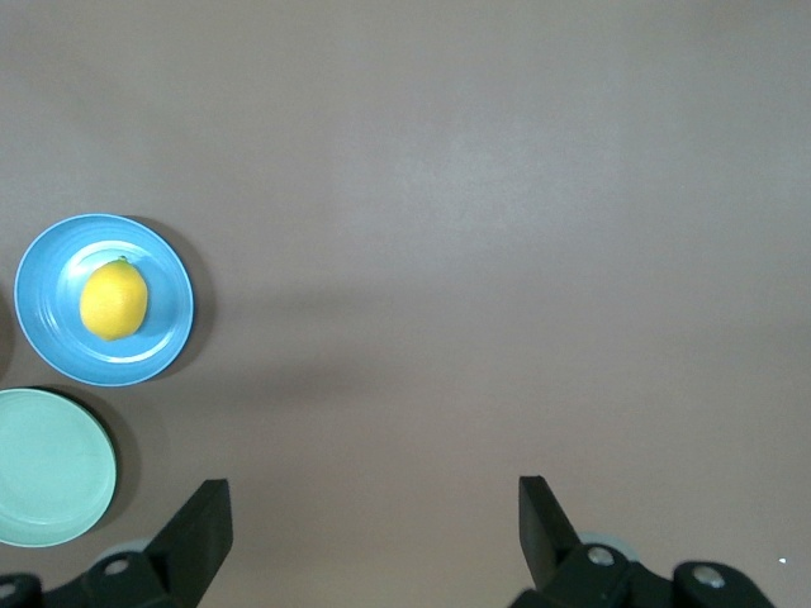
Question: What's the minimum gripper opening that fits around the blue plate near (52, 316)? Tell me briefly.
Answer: About 200mm, judging by the image.

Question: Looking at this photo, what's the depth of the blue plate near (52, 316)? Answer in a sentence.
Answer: I'd say 560mm.

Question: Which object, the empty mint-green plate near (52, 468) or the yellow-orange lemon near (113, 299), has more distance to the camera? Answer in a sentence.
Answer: I think the empty mint-green plate.

